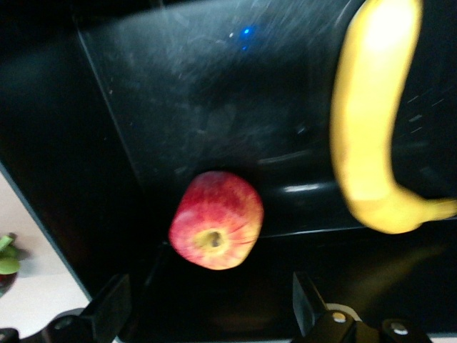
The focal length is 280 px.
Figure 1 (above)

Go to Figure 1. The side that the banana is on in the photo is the right.
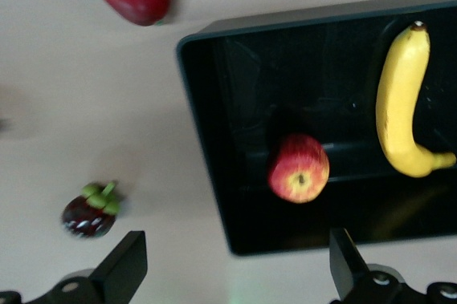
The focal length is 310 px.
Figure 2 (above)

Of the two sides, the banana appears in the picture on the right.
